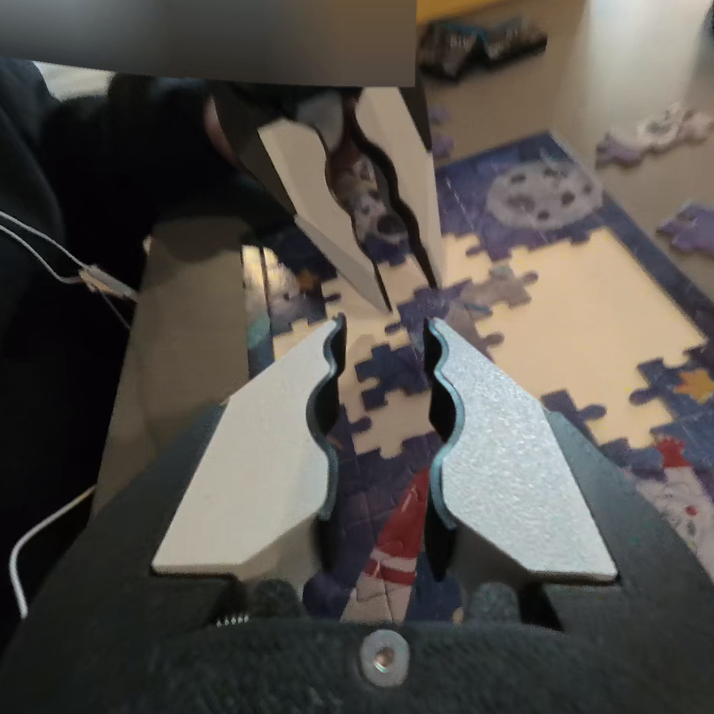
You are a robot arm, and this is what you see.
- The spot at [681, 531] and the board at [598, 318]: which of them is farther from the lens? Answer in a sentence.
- Of the spot at [681, 531] and the board at [598, 318], the one with the larger depth is the board at [598, 318].
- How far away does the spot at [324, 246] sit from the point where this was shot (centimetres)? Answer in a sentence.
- Relative to the camera, the spot at [324, 246] sits at a depth of 20.9 centimetres.
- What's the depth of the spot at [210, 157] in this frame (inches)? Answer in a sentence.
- The z-distance from the camera to the spot at [210, 157] is 12.0 inches.
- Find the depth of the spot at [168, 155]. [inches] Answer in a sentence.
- The spot at [168, 155] has a depth from the camera of 11.9 inches.
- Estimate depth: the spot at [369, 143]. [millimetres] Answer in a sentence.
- The z-distance from the camera to the spot at [369, 143] is 205 millimetres.
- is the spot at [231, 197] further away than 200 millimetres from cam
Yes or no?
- Yes.
